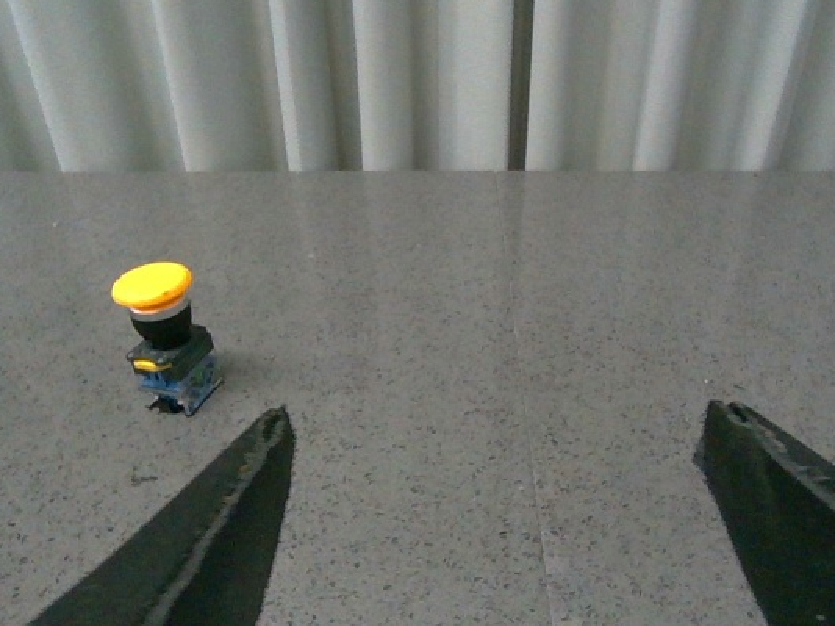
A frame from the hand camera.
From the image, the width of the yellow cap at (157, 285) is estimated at 37 millimetres.
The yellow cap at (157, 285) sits 310 millimetres from the camera.
